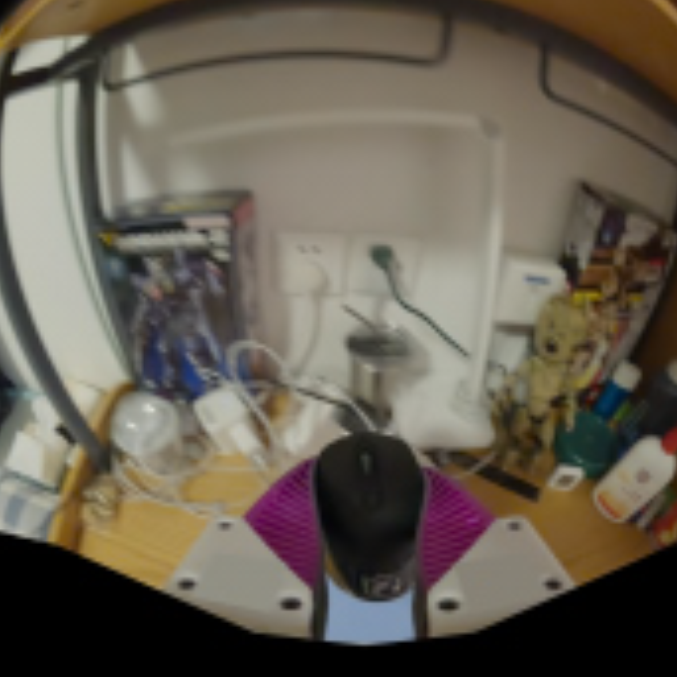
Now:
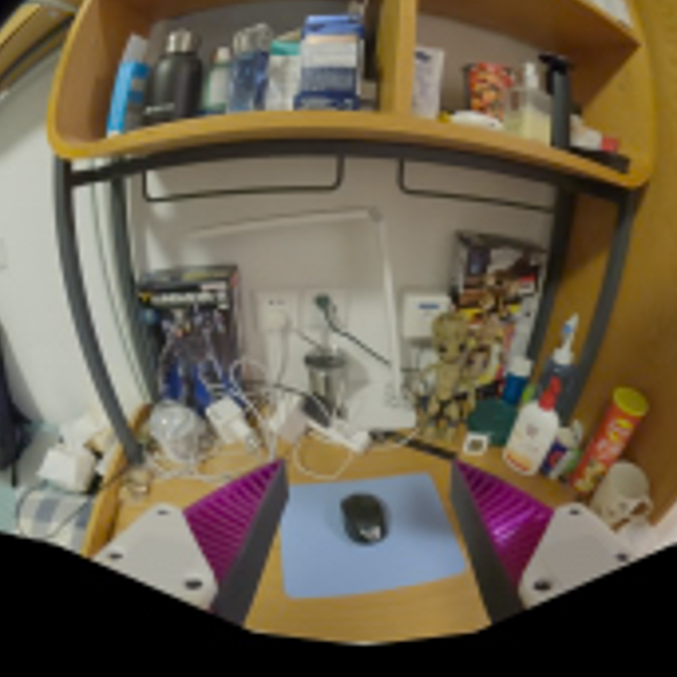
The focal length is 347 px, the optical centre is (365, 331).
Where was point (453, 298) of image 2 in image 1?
[568, 274]
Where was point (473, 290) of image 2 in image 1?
[598, 267]
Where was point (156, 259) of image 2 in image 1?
[135, 183]
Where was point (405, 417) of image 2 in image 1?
[480, 434]
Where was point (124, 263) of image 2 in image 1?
[89, 189]
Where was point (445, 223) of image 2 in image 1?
[573, 165]
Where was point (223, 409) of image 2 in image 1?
[220, 407]
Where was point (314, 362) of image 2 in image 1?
[361, 346]
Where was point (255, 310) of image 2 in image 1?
[275, 261]
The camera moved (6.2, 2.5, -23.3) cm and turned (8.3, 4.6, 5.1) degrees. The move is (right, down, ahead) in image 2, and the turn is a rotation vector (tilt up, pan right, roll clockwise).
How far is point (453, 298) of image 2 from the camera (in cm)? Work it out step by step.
Same point in image 1: (568, 274)
Lens distortion: too large to triangulate
Depth ≈ 67.2 cm
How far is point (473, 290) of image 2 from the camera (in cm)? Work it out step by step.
Same point in image 1: (598, 267)
Lens distortion: too large to triangulate
Depth ≈ 63.9 cm
